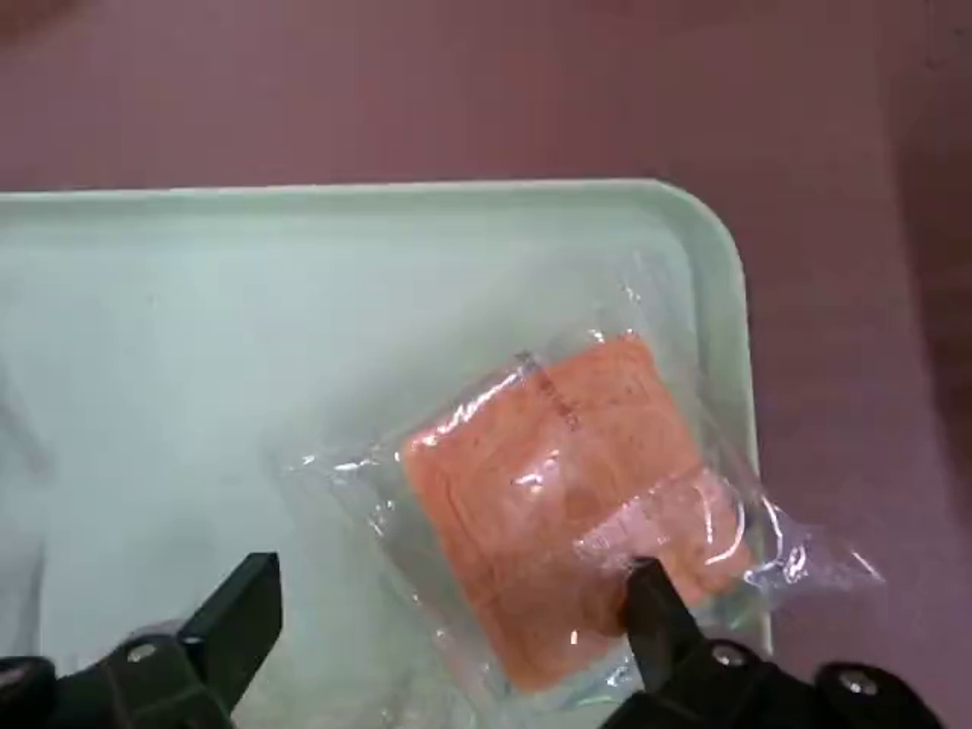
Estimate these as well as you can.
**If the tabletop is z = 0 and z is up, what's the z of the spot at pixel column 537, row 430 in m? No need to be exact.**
approximately 0.05 m

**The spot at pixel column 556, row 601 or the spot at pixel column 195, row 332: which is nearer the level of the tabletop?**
the spot at pixel column 195, row 332

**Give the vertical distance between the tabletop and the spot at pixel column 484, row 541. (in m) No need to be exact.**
approximately 0.04 m

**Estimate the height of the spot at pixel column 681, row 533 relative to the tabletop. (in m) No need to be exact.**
approximately 0.05 m

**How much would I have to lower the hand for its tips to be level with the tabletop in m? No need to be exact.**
approximately 0.04 m

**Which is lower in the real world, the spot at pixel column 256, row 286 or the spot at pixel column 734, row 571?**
the spot at pixel column 256, row 286

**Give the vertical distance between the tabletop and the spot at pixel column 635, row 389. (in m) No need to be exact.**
approximately 0.04 m

